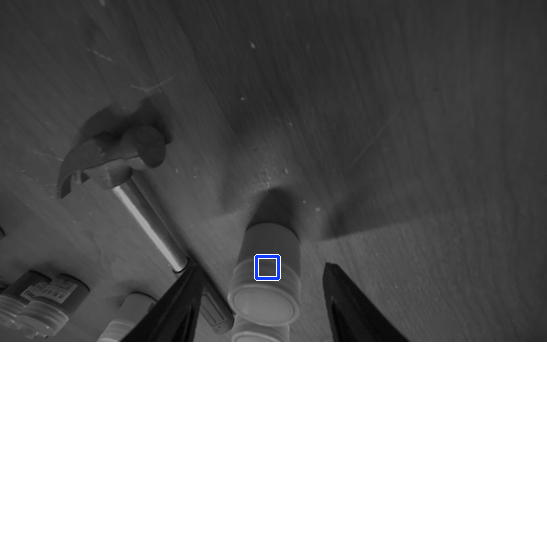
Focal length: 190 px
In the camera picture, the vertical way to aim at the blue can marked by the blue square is up.
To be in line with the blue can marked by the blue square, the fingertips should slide 0.1 centimetres right.
